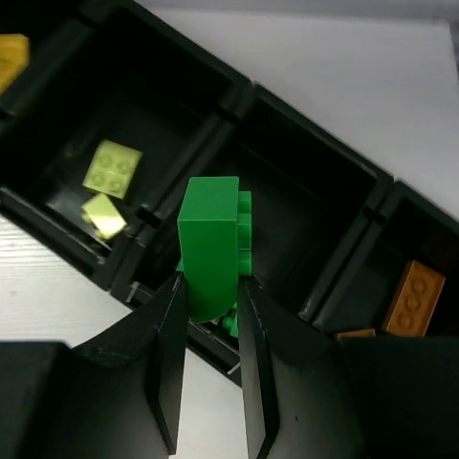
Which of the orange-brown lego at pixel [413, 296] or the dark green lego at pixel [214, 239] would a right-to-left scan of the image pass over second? the dark green lego
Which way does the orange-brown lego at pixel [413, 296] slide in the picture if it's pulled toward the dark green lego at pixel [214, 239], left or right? left
